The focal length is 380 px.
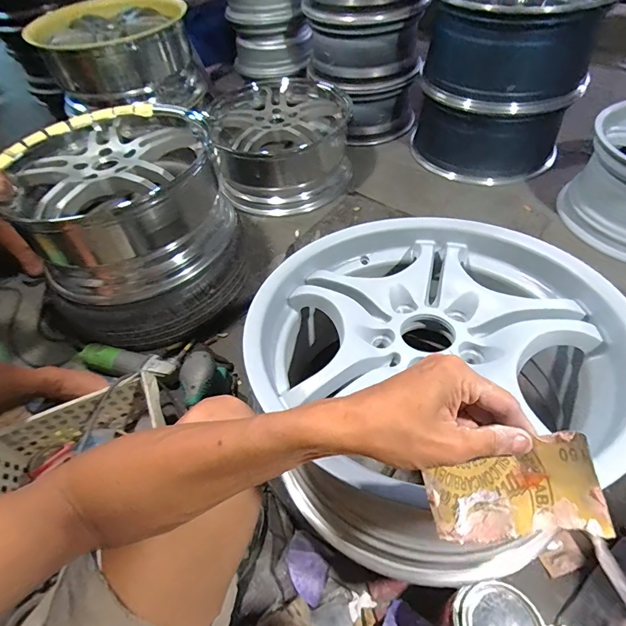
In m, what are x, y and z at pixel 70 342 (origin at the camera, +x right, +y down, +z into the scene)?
(-0.673, 0.082, 1.060)

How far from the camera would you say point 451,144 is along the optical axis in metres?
1.350

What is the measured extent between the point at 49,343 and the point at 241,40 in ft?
4.446

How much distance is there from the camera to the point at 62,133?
1.053m

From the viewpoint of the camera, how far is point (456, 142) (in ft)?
4.373

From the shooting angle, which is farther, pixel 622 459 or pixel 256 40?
pixel 256 40

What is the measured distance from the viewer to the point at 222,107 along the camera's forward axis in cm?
131.4

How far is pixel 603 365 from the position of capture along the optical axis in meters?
0.441

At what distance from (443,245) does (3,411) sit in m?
0.992

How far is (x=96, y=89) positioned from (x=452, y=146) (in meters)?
1.321

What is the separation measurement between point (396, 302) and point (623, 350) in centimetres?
26.4

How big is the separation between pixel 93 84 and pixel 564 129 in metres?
1.778

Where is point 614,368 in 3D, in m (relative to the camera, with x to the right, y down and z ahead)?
(0.336, 0.062, 0.425)

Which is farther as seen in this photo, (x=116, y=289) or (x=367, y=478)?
(x=116, y=289)

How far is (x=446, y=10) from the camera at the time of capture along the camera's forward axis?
1.062 m

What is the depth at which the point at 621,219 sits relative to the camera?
39.34 inches

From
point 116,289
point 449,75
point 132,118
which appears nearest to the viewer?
point 116,289

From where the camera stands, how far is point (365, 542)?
48.8cm

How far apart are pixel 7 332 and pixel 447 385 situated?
50.58 inches

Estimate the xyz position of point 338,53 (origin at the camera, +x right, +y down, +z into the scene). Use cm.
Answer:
(8.9, -91.4, 134.9)

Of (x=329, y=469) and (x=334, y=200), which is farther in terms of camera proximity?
(x=334, y=200)

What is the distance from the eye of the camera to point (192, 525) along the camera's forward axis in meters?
0.331

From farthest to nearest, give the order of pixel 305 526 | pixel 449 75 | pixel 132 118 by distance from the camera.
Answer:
pixel 449 75, pixel 132 118, pixel 305 526
